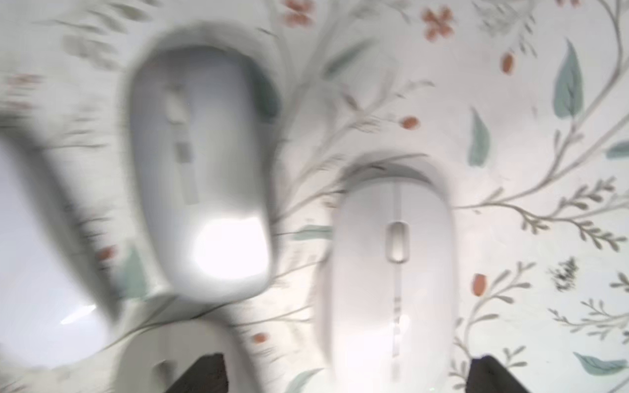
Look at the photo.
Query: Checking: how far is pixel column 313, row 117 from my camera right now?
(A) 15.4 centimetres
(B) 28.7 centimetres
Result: A
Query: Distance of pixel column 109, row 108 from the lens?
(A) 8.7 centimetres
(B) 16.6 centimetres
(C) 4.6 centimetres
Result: B
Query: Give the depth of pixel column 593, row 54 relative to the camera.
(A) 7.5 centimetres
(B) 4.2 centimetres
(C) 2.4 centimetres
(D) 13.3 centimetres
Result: D
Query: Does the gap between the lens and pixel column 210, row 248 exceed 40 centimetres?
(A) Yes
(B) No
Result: B
